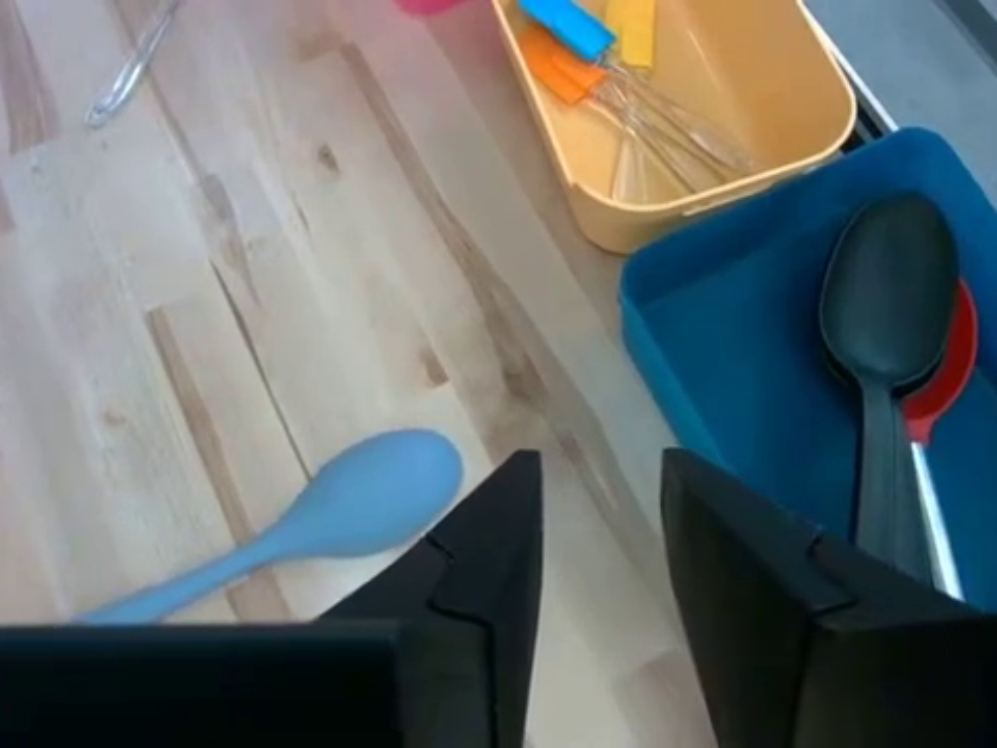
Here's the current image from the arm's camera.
- the black spoon at (887, 291) depth along approach from the fingertips: 23.6 cm
